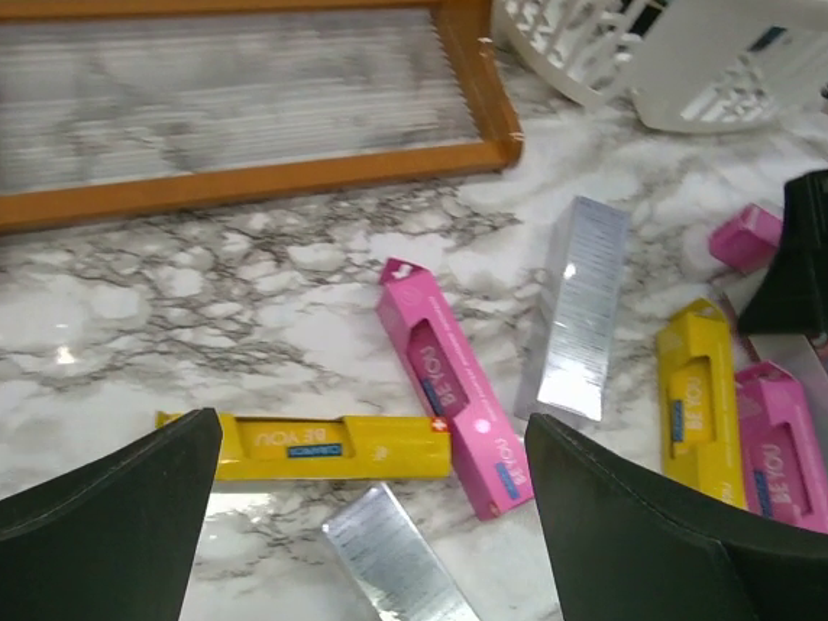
<question>Suppose I mirror this picture across its horizontal axis. Would the white slotted basket at x=720, y=65 then appear on the right or left?</question>
<answer>Right</answer>
<question>Suppose the image is cut in two down the middle and only the left piece is saved. Is the part of the white slotted basket at x=720, y=65 in the saved piece?</question>
<answer>No</answer>
